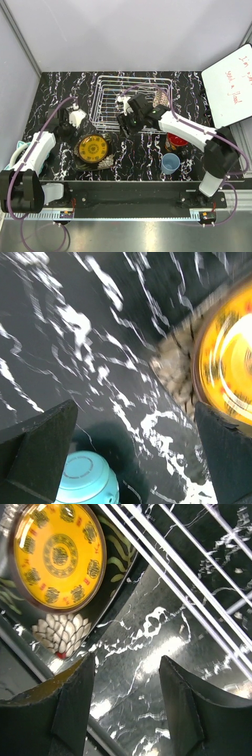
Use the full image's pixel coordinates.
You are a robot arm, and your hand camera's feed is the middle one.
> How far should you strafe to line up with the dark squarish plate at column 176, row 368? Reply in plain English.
Best guess: 3.6 centimeters right.
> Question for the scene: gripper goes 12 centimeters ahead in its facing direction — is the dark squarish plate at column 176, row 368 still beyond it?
nope
